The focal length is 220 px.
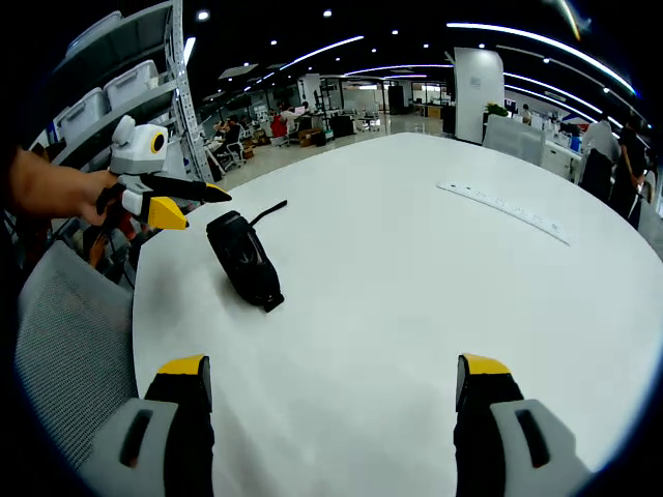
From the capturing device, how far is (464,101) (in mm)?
3415

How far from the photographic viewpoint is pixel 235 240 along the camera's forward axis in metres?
0.192

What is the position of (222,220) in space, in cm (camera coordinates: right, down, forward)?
(-11.4, -3.7, 19.9)

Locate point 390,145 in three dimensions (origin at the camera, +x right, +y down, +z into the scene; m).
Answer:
(0.193, -0.394, 0.686)

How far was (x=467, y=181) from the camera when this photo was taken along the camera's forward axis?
396mm

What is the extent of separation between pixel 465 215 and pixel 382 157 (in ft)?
1.156

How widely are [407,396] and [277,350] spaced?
114 mm

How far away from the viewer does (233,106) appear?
4.715 m

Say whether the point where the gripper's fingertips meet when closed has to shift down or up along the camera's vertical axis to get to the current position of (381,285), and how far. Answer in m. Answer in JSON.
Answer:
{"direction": "up", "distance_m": 0.033}

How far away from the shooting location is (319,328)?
0.616 feet

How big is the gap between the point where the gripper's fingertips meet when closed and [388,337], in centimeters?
6.2

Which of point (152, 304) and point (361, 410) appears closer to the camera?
point (361, 410)

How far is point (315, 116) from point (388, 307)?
4.821m

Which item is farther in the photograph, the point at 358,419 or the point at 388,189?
the point at 388,189

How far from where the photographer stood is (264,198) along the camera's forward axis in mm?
441

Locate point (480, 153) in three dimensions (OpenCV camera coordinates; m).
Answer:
(0.520, -0.371, 0.596)

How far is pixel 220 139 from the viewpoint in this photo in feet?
11.809

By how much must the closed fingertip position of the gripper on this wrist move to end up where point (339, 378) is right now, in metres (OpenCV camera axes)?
(-0.001, 0.032, 0.025)

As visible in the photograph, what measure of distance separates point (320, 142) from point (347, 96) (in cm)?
208.7

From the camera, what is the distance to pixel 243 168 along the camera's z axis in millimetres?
3596

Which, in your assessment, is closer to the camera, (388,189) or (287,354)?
(287,354)

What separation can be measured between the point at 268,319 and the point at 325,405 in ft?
0.332

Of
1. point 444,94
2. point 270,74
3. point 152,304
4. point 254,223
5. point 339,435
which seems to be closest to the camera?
point 339,435

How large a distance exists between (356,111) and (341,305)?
19.260 feet

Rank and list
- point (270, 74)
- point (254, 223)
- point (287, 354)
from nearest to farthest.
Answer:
1. point (287, 354)
2. point (254, 223)
3. point (270, 74)

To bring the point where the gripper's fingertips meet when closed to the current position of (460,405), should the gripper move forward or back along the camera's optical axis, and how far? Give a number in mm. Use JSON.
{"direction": "back", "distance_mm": 59}

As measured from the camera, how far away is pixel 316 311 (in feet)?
0.667
